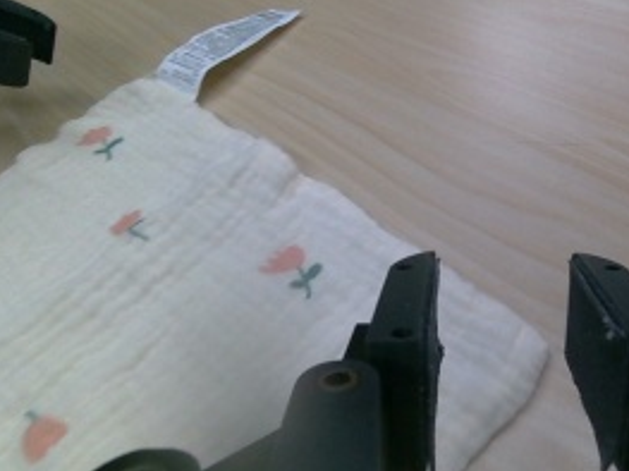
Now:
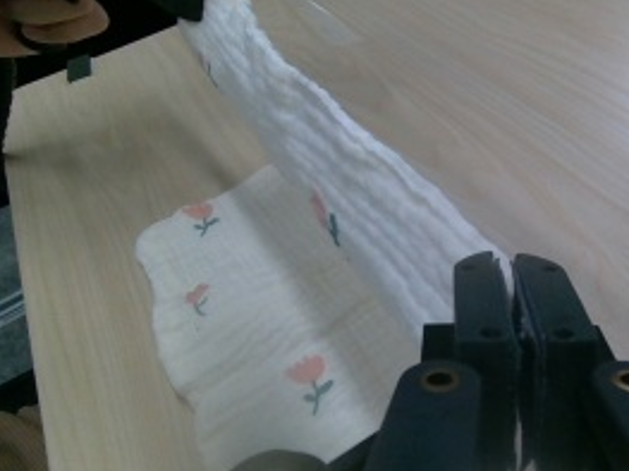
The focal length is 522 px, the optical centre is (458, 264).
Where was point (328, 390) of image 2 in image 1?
moved
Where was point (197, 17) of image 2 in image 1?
moved
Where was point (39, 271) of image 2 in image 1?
out of view
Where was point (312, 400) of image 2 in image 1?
moved
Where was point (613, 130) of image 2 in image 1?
[314, 173]
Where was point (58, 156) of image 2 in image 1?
out of view
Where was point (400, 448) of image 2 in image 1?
on the gripper
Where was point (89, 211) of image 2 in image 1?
out of view
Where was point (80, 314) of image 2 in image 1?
out of view
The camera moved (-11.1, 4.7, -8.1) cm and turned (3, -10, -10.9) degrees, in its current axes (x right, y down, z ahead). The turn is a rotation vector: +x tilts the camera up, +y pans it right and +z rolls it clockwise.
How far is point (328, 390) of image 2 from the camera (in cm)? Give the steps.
Match in image 1: it moved, so can't triangulate
Estimated depth ≈ 22.8 cm
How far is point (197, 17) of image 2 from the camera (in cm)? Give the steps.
Match in image 1: it moved, so can't triangulate
Estimated depth ≈ 24.8 cm
